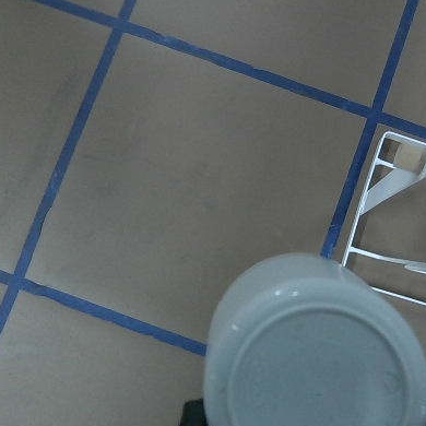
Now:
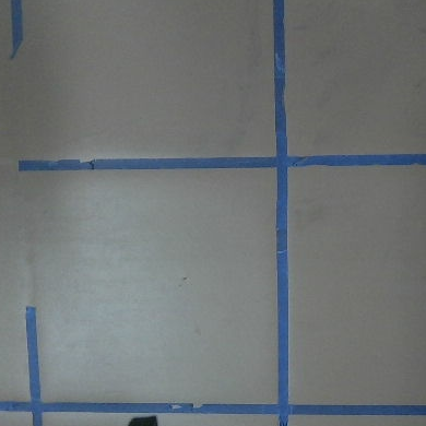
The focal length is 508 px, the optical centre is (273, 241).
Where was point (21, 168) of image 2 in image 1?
out of view
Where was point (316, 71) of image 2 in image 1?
[87, 204]
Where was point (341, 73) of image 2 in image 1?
[111, 216]
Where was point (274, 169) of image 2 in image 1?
[5, 287]
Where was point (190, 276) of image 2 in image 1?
out of view
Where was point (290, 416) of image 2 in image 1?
out of view
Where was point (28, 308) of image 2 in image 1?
out of view
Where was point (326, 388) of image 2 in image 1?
out of view
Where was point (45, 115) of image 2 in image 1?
out of view
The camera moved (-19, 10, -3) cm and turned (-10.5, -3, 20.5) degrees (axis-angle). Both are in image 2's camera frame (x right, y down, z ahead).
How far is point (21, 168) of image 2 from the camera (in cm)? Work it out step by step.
In image 1: out of view, so can't triangulate
Estimated depth: about 48.5 cm
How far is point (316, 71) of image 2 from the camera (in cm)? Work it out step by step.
In image 1: (87, 204)
Lens distortion: small
Without the rotation = (87, 204) rotated by (10.5, 3, -20.5) degrees = (95, 176)
Parallax in x = 95 - 316 = -221 px
Pixels from centre = 95 - 273 = -178 px
Depth = (focal length * move right - pixels from centre * move ahead) / parallax = (508 * (-19) - (-178) * (-3)) / (-221) = (-9652 - 534) / (-221) = -10186 / (-221) = 46.1 cm
